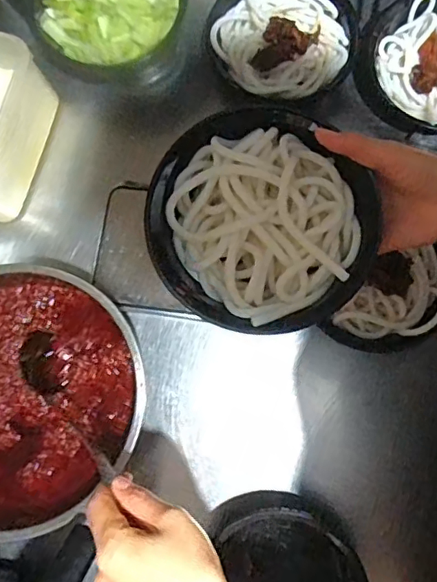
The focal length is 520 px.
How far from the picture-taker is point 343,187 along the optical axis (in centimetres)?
38.6

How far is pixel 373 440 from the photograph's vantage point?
56.5 cm

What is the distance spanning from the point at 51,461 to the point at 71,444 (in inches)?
0.96

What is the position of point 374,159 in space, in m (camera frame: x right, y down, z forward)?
(0.115, -0.097, 0.366)

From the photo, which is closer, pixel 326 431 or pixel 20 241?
pixel 326 431

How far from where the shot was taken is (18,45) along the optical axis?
1.782ft

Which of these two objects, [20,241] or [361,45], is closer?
[361,45]

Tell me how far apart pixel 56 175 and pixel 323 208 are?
36.5cm

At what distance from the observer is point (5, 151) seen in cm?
57.7

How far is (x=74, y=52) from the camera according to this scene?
561 mm

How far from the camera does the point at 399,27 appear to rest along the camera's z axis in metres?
0.57

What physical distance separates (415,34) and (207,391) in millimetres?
471

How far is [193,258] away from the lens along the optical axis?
1.302 ft

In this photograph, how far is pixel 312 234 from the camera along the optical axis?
1.246 ft

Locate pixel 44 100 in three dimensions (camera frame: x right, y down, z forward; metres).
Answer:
(-0.192, -0.214, 0.594)

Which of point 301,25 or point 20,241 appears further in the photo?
point 20,241

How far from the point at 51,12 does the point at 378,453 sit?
588 mm

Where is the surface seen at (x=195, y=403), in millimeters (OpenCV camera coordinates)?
(-22, 121, 591)

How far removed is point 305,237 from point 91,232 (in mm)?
325

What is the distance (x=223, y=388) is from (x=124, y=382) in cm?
10.9

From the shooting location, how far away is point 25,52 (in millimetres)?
547
